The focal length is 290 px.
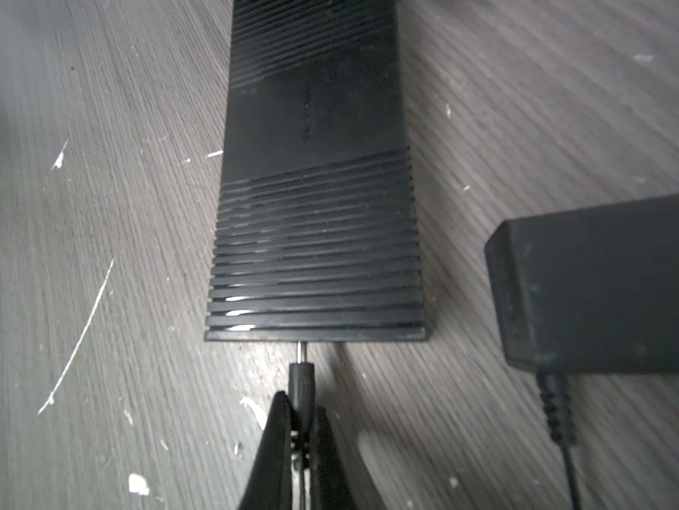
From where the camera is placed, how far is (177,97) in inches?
6.14

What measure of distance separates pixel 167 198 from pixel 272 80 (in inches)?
3.04

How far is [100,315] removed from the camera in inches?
5.30

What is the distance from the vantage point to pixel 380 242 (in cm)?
8.6

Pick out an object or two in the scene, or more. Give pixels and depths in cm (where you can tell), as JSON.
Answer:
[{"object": "plug", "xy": [301, 383]}, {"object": "thin bright metal pin", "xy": [301, 351]}, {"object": "blocky matt power adapter", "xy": [621, 281], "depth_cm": 6.8}, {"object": "scuffed grey wood-grain table", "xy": [79, 221], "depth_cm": 15.5}]

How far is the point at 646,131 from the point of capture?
0.311 feet

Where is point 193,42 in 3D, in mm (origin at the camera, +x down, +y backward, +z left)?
(-118, -163, 87)

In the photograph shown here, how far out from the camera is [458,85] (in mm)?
114

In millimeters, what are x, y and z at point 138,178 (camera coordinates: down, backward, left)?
(-40, -150, 112)

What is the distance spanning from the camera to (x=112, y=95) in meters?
0.17

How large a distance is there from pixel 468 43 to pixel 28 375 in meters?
0.26

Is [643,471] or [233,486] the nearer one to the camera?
[643,471]

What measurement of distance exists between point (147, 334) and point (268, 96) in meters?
0.11

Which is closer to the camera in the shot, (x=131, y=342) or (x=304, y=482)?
(x=304, y=482)

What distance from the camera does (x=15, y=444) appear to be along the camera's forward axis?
130mm

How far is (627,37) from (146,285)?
206 millimetres

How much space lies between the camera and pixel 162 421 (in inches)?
4.43

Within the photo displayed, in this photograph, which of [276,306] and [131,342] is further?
[131,342]
